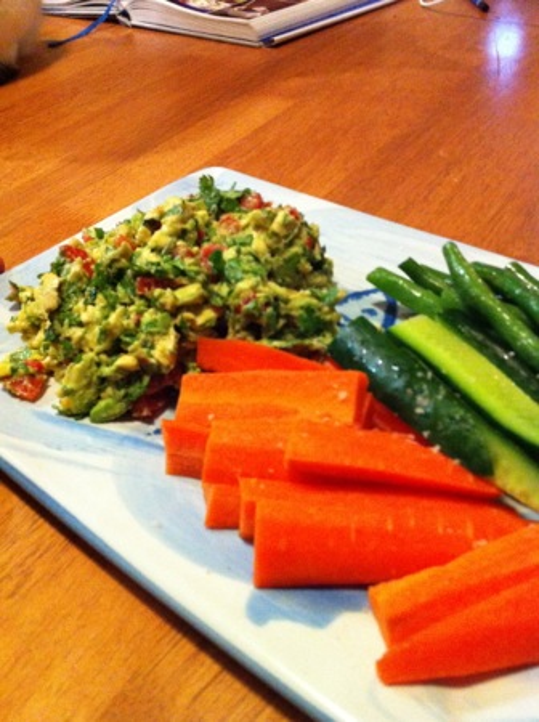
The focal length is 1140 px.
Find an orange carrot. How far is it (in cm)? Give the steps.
Pixel: (369, 538)
Endpoints: (257, 551), (523, 522)
Size in pixels = √((523 − 257)² + (551 − 522)²) = 268 px
Real size ≈ 7.8 cm
Distance = focal length × real size / size in pixels = 1140 × 7.8 / 268 = 33.2 cm
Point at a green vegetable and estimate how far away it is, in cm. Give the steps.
Pixel: (414, 393)
Endpoints: (342, 328), (493, 466)
Size in pixels = √((493 − 342)² + (466 − 328)²) = 205 px
Real size ≈ 6.6 cm
Distance = focal length × real size / size in pixels = 1140 × 6.6 / 205 = 36.7 cm
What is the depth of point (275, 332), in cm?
40.3
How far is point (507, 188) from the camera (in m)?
0.540
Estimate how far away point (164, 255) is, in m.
0.406
